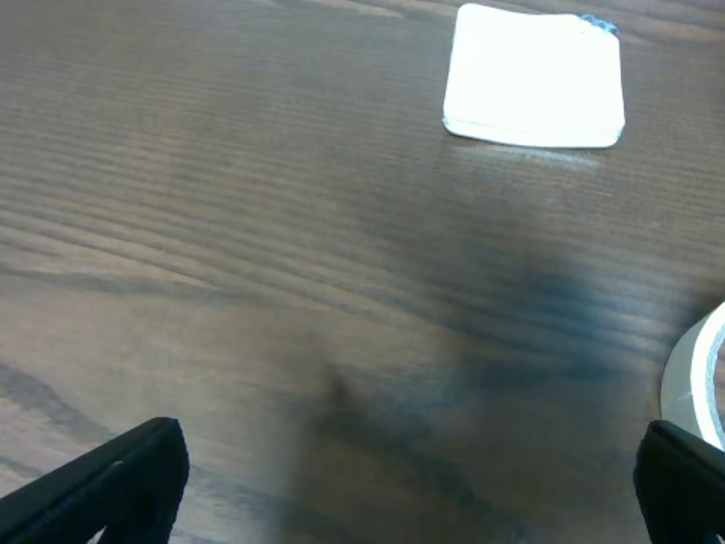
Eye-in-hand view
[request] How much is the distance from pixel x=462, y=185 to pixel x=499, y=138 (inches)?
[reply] 1.1
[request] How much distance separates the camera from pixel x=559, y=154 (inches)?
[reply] 8.5
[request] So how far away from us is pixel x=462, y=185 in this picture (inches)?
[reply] 8.5
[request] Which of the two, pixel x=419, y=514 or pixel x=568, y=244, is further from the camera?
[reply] pixel x=568, y=244
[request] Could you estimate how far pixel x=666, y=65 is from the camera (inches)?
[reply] 9.1
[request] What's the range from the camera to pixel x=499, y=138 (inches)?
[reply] 8.6
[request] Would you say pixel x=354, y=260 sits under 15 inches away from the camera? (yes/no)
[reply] yes
